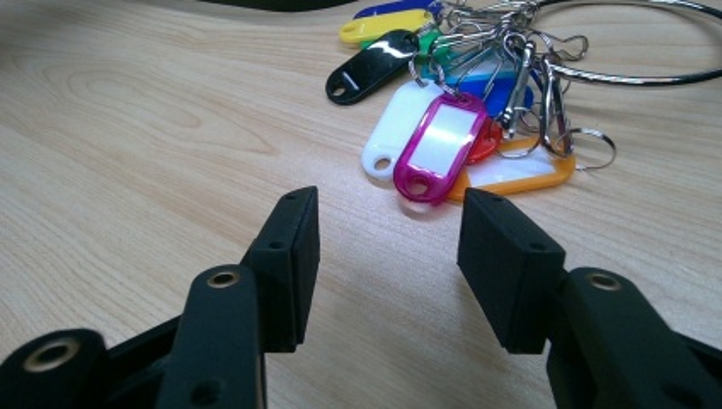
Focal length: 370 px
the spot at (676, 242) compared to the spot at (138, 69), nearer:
the spot at (676, 242)
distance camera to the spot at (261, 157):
16 cm
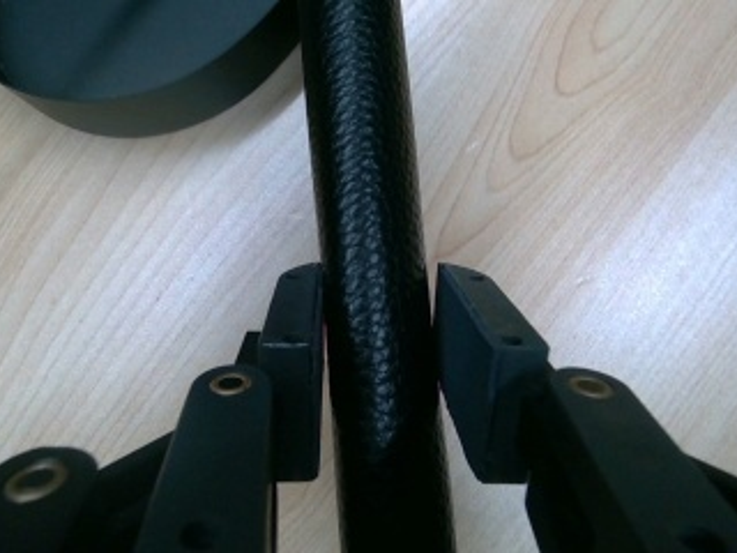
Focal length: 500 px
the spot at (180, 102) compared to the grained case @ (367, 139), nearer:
the grained case @ (367, 139)
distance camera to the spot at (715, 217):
18 cm
